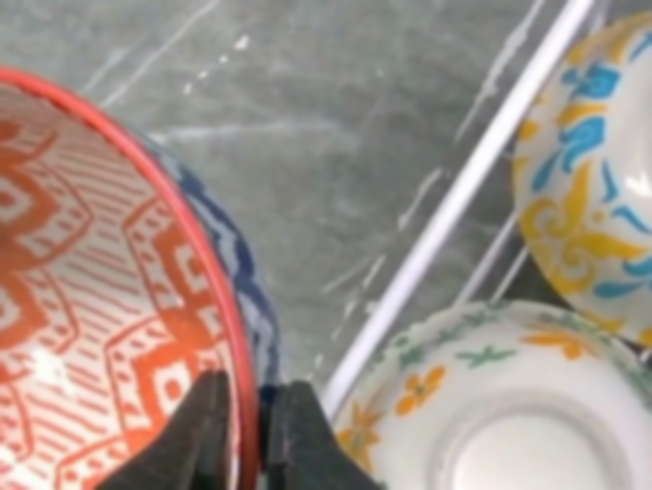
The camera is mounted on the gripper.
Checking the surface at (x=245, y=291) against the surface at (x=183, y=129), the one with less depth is the surface at (x=245, y=291).
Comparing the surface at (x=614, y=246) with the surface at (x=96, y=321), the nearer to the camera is the surface at (x=96, y=321).
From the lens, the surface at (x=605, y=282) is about 27.7 cm away.
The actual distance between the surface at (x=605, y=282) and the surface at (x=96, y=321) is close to 16.5 cm.
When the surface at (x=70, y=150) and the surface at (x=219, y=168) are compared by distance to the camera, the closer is the surface at (x=70, y=150).
